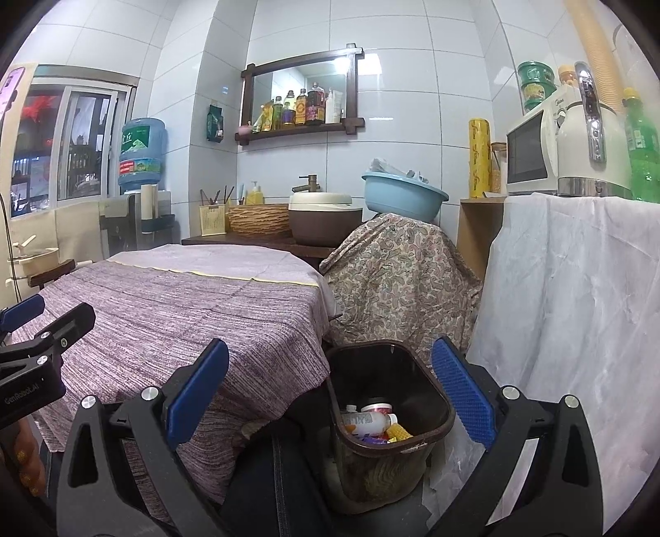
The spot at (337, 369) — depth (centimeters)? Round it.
55 centimeters.

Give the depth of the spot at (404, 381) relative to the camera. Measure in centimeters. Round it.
53 centimeters.

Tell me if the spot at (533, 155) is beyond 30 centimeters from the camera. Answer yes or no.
Yes.

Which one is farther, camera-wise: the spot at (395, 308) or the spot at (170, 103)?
The spot at (170, 103).

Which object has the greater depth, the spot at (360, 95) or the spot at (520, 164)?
The spot at (360, 95).

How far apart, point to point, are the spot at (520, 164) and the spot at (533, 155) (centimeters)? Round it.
11 centimeters.

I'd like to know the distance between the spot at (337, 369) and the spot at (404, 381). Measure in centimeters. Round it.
16 centimeters.

